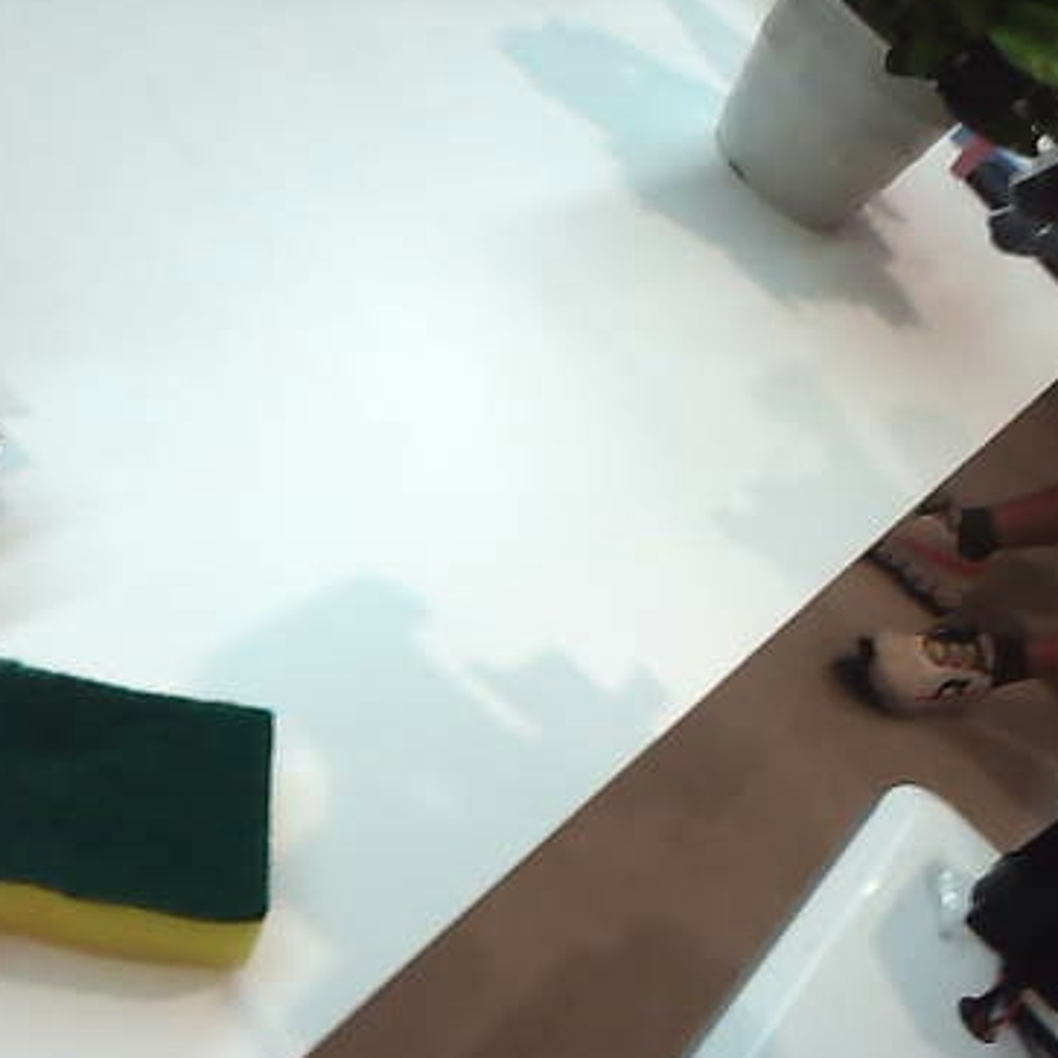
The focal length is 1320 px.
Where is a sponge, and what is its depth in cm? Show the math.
Position in the image: (16, 800)
Edge pixels: (29, 934), (84, 680)
Span in the image = √((84 - 29)² + (934 - 680)²) = 260 px
Actual span ≈ 6.7 cm
Distance from the camera = focal length × actual span / span in the image = 1320 × 6.7 / 260 = 34.0 cm
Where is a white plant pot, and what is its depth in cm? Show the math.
Position in the image: (820, 129)
Edge pixels: (741, 175), (879, 37)
Span in the image = √((879 - 741)² + (175 - 37)²) = 195 px
Actual span ≈ 13.3 cm
Distance from the camera = focal length × actual span / span in the image = 1320 × 13.3 / 195 = 90.0 cm
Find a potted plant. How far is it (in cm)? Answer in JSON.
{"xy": [878, 51], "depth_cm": 82.8}
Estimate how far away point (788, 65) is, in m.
0.869
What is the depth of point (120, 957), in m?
0.345
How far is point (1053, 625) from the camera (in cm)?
259.4
